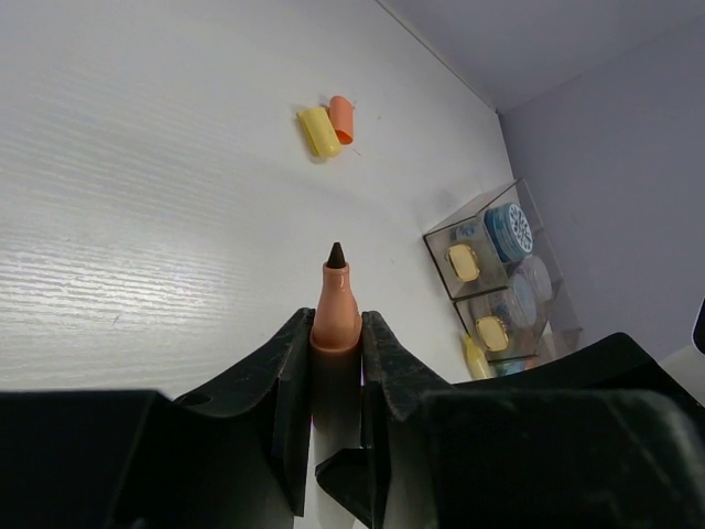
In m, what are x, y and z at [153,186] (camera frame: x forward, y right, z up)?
(0.234, -0.110, 0.046)

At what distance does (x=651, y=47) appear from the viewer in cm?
70.9

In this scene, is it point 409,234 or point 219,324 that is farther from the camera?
point 409,234

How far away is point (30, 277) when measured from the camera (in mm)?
180

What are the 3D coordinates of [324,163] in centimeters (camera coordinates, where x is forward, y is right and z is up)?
(35.8, -2.6, 8.9)

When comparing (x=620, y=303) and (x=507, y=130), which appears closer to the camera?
(x=620, y=303)

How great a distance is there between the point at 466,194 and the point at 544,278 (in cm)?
15.1

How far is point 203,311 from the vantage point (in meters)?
0.24

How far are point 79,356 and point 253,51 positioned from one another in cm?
25.5

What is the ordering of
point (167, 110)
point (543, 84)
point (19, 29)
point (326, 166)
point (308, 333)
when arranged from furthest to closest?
point (543, 84)
point (326, 166)
point (167, 110)
point (19, 29)
point (308, 333)

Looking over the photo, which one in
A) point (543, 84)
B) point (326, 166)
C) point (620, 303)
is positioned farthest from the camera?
point (543, 84)

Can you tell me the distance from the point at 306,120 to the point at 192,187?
0.416ft

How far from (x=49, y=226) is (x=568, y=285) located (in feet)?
2.47

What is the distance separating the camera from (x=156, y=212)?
0.23m

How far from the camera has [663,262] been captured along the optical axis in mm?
663

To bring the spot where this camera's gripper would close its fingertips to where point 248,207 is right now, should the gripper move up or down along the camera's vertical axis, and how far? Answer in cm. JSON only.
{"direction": "up", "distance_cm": 5.8}

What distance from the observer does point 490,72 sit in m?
0.74

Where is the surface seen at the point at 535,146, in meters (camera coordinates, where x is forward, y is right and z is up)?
(0.814, 0.342, 0.237)

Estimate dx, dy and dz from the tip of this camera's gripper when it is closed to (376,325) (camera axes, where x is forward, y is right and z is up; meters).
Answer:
(-0.026, 0.012, 0.001)

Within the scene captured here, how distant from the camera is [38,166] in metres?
0.19

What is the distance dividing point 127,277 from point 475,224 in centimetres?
31.7

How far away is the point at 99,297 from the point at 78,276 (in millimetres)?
13

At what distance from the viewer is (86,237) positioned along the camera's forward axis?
0.20m

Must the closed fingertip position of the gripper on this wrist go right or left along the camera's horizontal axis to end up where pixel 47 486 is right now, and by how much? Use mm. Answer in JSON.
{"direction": "left", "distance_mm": 16}

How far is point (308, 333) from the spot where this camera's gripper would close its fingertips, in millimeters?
32

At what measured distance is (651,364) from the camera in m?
0.15

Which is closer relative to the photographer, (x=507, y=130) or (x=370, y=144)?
(x=370, y=144)
